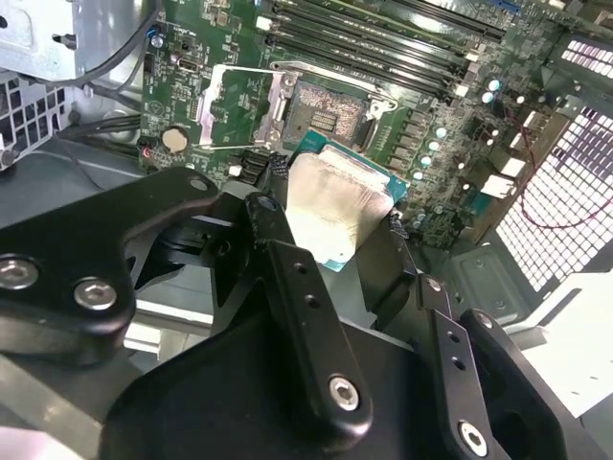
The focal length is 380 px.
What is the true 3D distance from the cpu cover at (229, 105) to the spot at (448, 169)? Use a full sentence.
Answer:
The straight-line distance between the cpu cover at (229, 105) and the spot at (448, 169) is 19.2 centimeters.
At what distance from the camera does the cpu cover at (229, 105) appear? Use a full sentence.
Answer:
The photo places the cpu cover at (229, 105) at a depth of 30.1 centimeters.
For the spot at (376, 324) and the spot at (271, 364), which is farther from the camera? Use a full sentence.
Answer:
Of the pair the spot at (376, 324) and the spot at (271, 364), the one farther out is the spot at (376, 324).
